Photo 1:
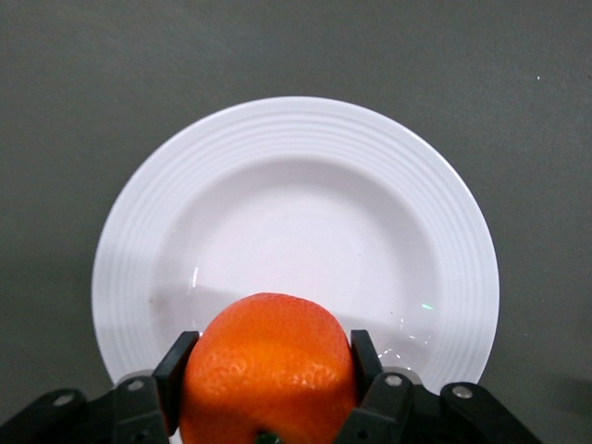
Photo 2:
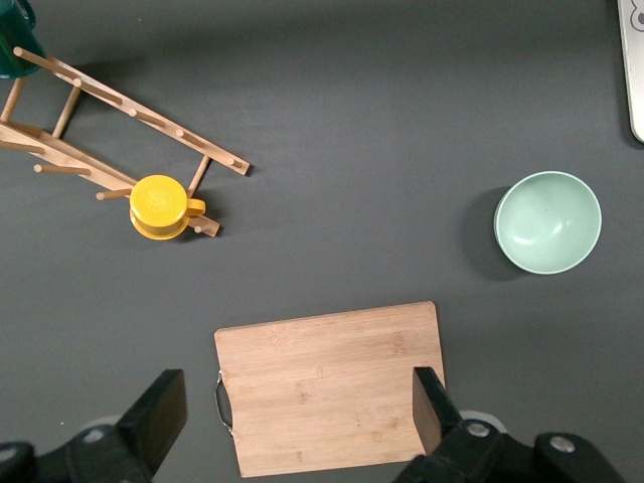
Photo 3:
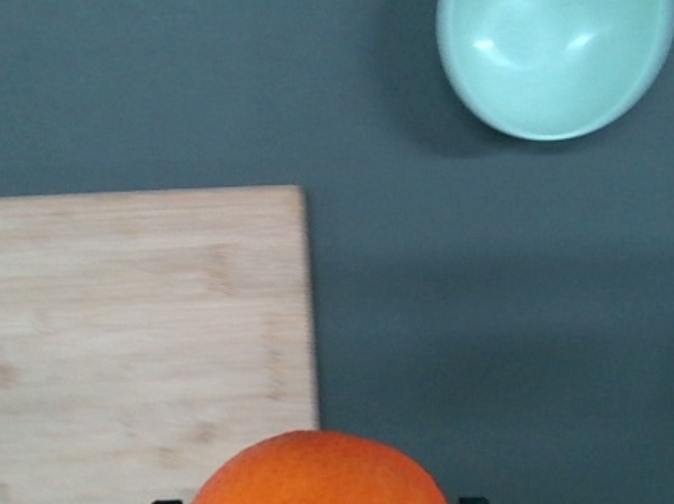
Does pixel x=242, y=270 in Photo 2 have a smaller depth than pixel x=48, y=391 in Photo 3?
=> no
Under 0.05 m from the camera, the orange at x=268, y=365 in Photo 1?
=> no
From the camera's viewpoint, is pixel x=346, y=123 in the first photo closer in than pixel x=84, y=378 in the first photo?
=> yes
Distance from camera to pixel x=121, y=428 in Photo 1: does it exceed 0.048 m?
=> yes
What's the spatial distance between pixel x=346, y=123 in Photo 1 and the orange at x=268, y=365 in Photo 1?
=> approx. 0.128 m
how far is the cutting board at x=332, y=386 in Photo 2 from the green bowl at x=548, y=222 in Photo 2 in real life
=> approx. 0.393 m
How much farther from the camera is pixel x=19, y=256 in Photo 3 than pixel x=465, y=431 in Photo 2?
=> 0.325 m
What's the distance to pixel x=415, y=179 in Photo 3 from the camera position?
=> approx. 0.447 m
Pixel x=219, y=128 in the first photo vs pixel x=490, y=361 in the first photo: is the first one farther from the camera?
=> no
